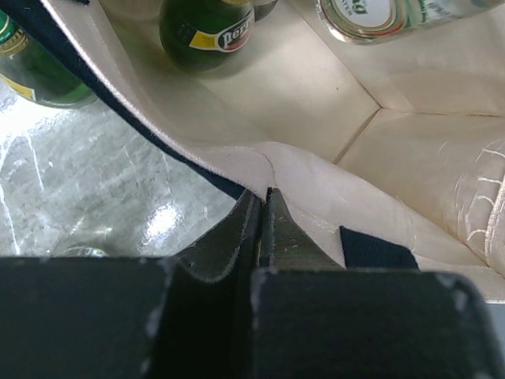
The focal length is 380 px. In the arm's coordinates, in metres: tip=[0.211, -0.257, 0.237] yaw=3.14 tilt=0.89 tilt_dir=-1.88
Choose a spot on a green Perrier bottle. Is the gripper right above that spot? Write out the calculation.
Green Perrier bottle: at (210, 7)
Where the gripper would land: (194, 158)
Offset right in the picture ≈ -0.009 m (measured in the arm's xy plane; from this camera angle, the point appears right of the landing spot)
Offset up in the picture ≈ 0.094 m
Picture right, in the arm's axes = (cos(yaw), sin(yaw)) = (cos(3.14), sin(3.14)) = (-1.000, 0.002)
Picture up, in the arm's axes = (-sin(yaw), cos(yaw)) = (-0.002, -1.000)
Move = offset right · picture right + offset up · picture up = -0.009 · (-1.000, 0.002) + 0.094 · (-0.002, -1.000) = (0.009, -0.094) m
New position = tip + move = (0.211, -0.257) + (0.009, -0.094) = (0.220, -0.351) m
Length of the move = √(0.009² + (-0.094)²) = 0.094 m
Lined up (within 0.02 m)? 0.094 ≥ 0.02, so no
